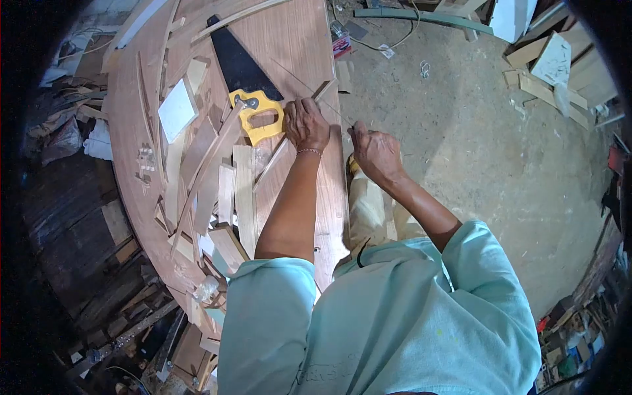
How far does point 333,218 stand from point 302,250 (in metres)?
0.240

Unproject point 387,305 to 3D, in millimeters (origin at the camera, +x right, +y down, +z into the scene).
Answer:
(71, 119, 210)

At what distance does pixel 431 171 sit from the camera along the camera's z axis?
1.086m

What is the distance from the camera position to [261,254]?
0.218m

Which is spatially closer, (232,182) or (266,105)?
(266,105)

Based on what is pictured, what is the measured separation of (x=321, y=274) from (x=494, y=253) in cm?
44.7

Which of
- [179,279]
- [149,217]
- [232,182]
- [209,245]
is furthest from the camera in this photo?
[179,279]

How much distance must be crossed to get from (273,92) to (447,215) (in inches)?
15.92

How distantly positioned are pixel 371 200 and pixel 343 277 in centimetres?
51.7

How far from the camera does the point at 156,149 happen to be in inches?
17.77

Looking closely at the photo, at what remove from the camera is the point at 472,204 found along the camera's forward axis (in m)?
1.091

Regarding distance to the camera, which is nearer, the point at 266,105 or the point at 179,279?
the point at 266,105

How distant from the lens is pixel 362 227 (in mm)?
633

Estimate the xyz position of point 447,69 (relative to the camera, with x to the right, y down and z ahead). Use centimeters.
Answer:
(65.5, -73.4, 77.2)

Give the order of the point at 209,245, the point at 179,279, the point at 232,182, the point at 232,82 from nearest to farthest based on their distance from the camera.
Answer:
the point at 232,82, the point at 232,182, the point at 209,245, the point at 179,279

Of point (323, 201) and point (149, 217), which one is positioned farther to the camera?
point (149, 217)

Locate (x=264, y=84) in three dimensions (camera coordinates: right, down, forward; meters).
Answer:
(-0.133, -0.255, 0.360)

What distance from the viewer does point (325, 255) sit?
517 mm

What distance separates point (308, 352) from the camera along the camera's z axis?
0.164 m

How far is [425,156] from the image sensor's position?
106.2 cm

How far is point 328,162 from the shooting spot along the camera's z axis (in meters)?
0.415

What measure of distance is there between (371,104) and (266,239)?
1012 millimetres

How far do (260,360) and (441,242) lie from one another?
0.307m
